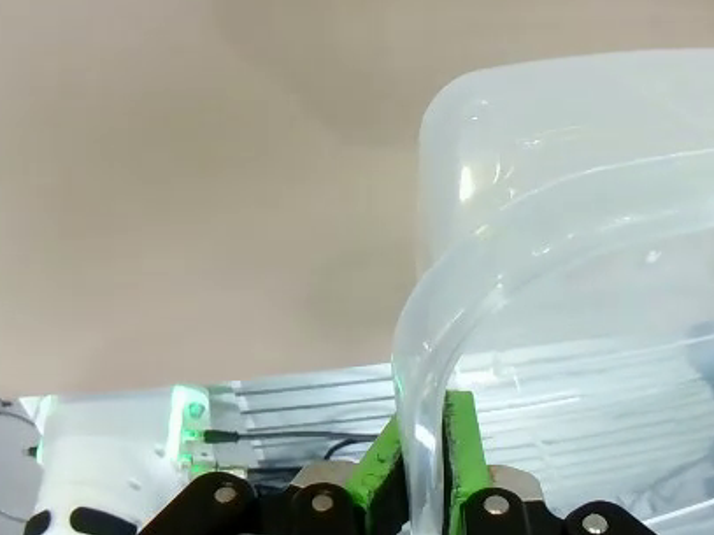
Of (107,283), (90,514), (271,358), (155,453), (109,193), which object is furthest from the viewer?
(155,453)

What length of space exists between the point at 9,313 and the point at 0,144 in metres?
0.122

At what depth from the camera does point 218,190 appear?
1.084 ft

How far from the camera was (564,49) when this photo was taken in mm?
293

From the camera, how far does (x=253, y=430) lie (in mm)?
638

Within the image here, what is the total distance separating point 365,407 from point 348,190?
37.0cm

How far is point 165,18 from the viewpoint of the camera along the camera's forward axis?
0.893 feet

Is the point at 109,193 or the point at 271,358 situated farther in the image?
the point at 271,358

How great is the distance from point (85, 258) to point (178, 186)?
7.8 centimetres

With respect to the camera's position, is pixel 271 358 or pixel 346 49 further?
pixel 271 358

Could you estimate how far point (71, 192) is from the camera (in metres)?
0.323

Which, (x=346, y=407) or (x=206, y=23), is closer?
(x=206, y=23)

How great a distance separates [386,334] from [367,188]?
0.107 m

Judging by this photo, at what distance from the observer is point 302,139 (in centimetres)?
31.6

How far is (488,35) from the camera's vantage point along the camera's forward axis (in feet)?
0.944

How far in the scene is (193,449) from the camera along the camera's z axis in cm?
58.8

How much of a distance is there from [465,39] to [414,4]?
0.101ft

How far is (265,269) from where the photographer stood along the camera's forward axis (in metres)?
0.364

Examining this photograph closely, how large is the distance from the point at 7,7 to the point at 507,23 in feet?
0.795

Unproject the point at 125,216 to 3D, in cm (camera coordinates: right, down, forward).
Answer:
(-12.8, -2.8, 33.5)

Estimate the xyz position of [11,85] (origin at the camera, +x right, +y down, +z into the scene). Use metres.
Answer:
(-0.176, -0.092, 0.282)

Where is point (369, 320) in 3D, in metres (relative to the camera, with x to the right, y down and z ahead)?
(0.007, 0.033, 0.393)

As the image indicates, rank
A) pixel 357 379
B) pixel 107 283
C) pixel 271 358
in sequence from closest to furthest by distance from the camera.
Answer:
1. pixel 107 283
2. pixel 271 358
3. pixel 357 379
